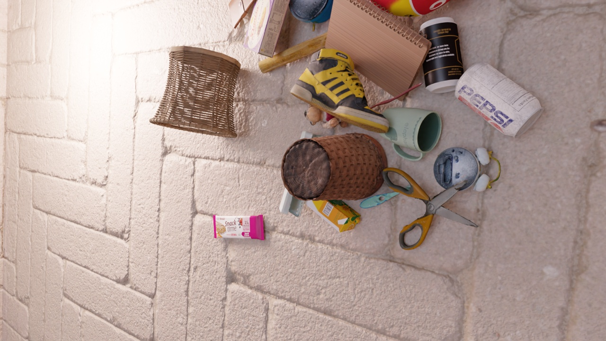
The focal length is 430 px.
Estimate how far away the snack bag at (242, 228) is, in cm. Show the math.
Opposite edges: (213, 227), (264, 227)
Actual size ≈ 14.1 cm
Apparent size = 264 - 213 = 51 px
Distance from the camera = focal length · actual size / apparent size = 430 · 14.1 / 51 = 118.9 cm
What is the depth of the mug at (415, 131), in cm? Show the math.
Opposite edges: (381, 134), (441, 134)
Actual size ≈ 12.0 cm
Apparent size = 441 - 381 = 60 px
Distance from the camera = focal length · actual size / apparent size = 430 · 12.0 / 60 = 86.0 cm
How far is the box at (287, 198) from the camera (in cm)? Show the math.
Opposite edges: (311, 132), (288, 214)
Actual size ≈ 19.8 cm
Apparent size = √((311 - 288)² + (214 - 132)²) = 85 px
Distance from the camera = focal length · actual size / apparent size = 430 · 19.8 / 85 = 100.2 cm
